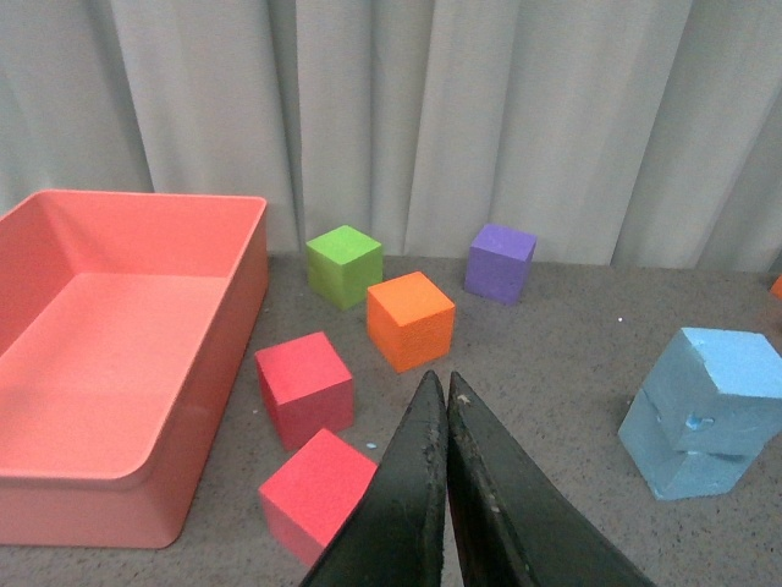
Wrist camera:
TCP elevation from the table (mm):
252
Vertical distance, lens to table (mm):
327
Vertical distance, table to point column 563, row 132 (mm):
167
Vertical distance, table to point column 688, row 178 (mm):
122
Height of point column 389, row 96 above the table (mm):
191
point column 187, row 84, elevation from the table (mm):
198
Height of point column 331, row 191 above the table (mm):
90
